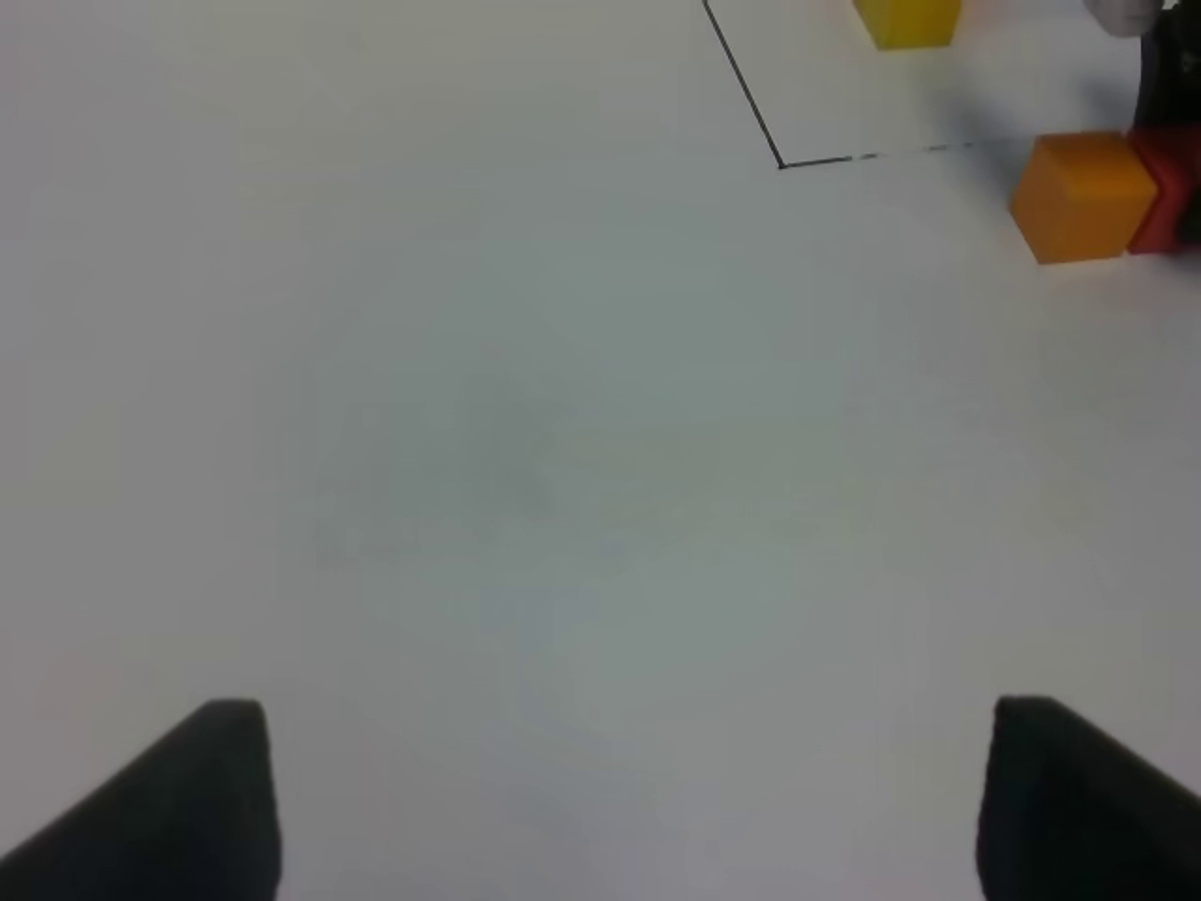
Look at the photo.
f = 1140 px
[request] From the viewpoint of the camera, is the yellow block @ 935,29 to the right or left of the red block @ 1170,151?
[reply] left
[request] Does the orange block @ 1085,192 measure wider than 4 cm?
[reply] yes
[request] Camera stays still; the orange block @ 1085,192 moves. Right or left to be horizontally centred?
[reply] left
